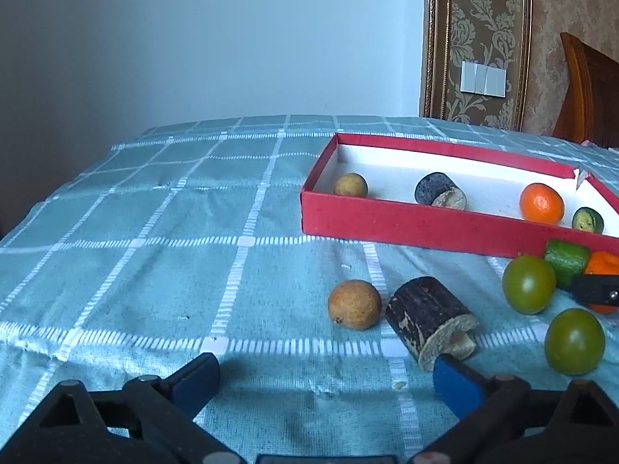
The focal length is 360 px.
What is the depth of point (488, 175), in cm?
38.3
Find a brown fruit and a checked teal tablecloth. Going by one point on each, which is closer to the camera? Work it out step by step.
Brown fruit: at (355, 304), depth ≈ 17.6 cm
Checked teal tablecloth: at (145, 255), depth ≈ 24.2 cm
Depths: 17.6 < 24.2
Closer: brown fruit
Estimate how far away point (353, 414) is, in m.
0.143
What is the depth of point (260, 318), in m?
0.192
